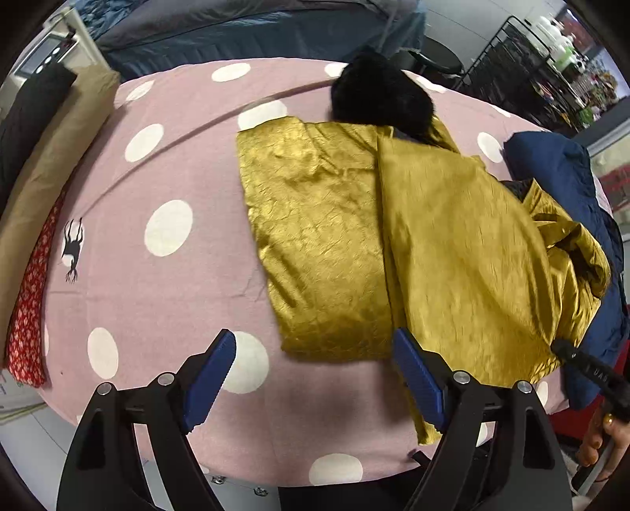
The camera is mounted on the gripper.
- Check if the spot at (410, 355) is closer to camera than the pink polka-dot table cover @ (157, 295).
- yes
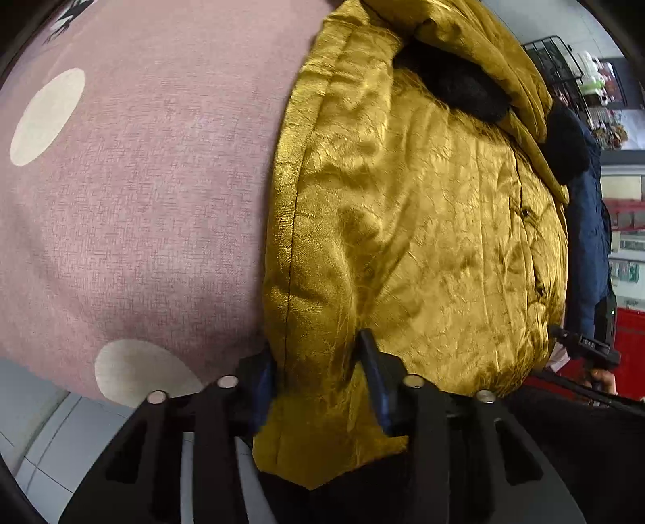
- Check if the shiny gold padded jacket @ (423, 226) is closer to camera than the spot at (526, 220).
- yes
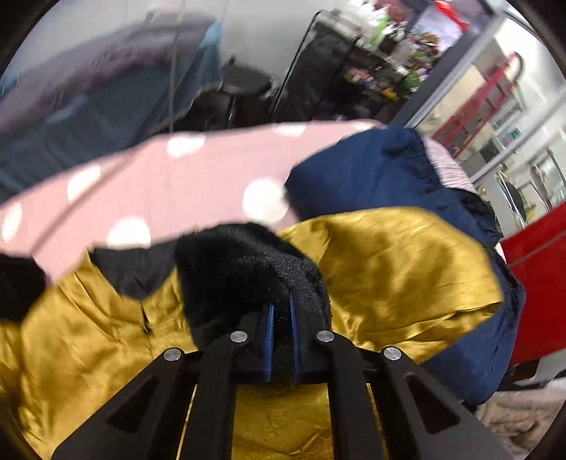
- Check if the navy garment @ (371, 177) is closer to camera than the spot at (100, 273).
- no
